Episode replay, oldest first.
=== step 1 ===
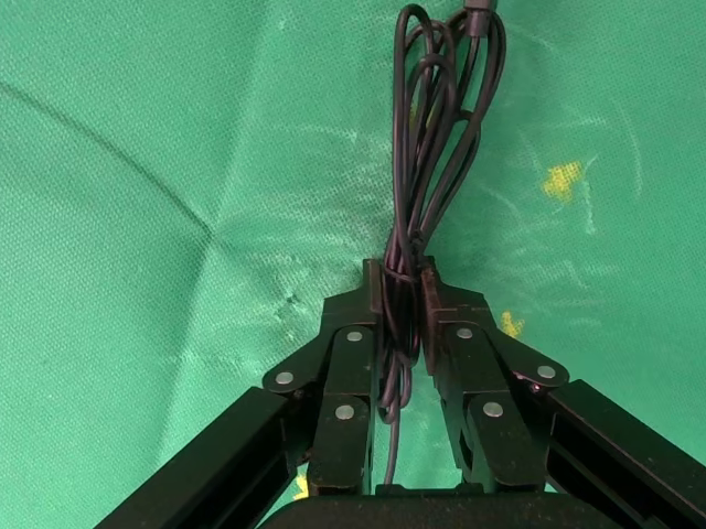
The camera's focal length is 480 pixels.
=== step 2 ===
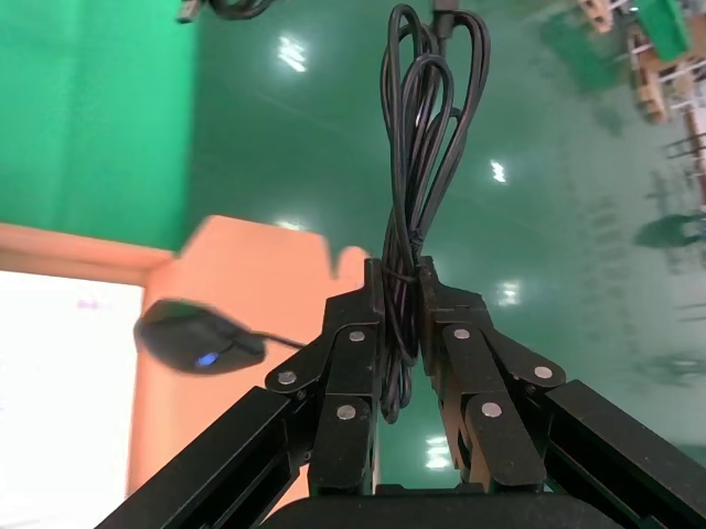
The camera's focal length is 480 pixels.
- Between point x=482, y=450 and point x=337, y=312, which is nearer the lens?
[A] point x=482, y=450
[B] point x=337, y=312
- A
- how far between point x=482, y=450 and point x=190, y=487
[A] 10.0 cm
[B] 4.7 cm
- B
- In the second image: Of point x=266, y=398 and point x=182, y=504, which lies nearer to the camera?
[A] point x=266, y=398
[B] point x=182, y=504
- B
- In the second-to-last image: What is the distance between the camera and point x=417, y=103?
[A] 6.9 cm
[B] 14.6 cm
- B
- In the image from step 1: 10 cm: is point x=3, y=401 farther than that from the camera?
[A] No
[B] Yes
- B
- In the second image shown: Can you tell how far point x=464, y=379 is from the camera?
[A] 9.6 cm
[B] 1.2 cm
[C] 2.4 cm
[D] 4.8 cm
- A
